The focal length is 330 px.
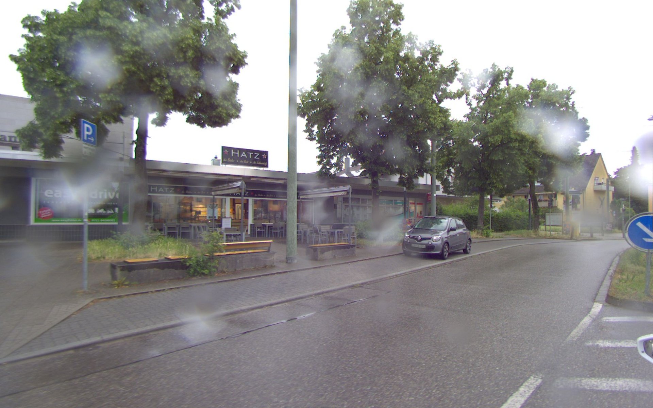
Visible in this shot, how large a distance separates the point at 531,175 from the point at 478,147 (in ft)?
21.2

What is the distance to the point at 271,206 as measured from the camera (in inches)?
1093

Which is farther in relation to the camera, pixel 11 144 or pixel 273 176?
pixel 273 176

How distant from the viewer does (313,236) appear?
1801 cm

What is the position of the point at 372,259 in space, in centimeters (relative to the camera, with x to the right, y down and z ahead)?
(146, 171, 1133)

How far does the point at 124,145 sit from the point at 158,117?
3.93 m

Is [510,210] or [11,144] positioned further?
[510,210]

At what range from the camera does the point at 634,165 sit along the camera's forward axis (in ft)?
257

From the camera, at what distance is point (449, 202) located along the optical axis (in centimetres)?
3213

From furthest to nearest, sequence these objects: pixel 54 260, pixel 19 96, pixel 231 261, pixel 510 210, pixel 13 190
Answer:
pixel 510 210
pixel 13 190
pixel 19 96
pixel 54 260
pixel 231 261

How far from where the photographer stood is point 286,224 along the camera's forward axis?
10485 millimetres

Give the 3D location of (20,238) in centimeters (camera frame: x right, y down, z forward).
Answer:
(-1399, 138, 1517)

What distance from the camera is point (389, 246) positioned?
14.6m

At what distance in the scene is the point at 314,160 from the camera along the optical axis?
19333 millimetres

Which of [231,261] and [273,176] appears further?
[273,176]

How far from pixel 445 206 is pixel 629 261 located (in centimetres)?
2441

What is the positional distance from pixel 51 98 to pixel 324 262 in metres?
9.98

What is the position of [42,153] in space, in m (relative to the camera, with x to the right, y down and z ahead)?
(-10.30, -1.81, 12.05)

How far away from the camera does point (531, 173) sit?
25669 millimetres

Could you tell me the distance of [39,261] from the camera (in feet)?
31.6

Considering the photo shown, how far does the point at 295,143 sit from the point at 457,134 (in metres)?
14.8

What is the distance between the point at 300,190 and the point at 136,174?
27.4 feet

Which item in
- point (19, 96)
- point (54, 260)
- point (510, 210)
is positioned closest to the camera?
point (54, 260)
